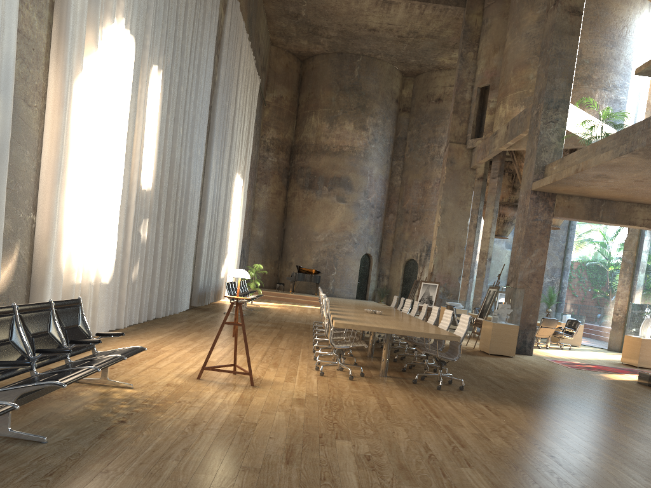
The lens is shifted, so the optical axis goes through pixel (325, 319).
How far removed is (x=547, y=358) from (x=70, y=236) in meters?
10.6

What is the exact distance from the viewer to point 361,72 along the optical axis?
1014 inches

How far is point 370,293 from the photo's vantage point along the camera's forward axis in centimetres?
2775

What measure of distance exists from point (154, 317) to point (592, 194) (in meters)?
9.92

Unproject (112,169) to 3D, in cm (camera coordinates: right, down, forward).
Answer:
(-304, -213, 795)

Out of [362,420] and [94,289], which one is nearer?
[362,420]

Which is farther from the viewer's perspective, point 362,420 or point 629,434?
point 629,434

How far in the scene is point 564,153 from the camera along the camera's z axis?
16.4 meters

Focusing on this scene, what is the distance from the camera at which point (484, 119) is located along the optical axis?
2088 centimetres

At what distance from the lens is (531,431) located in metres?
5.66

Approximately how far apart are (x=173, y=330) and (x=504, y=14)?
52.5 ft

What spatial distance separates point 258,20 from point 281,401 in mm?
19652

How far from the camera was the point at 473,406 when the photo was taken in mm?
6554

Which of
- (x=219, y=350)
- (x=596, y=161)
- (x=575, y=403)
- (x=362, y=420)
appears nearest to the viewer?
(x=362, y=420)

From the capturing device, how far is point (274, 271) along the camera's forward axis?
27782 millimetres

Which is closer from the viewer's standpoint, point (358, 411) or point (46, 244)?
point (358, 411)

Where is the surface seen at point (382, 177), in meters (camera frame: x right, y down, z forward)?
(2.76, -6.88, 27.08)

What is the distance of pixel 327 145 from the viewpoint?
26102mm

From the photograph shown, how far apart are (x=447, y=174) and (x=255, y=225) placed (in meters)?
10.2

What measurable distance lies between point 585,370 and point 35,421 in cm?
1061

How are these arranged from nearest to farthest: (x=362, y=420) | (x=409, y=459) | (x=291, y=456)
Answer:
(x=291, y=456), (x=409, y=459), (x=362, y=420)

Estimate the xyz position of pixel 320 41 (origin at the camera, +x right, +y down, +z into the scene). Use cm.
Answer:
(-24, -1233, 2477)

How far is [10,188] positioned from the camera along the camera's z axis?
5701 millimetres
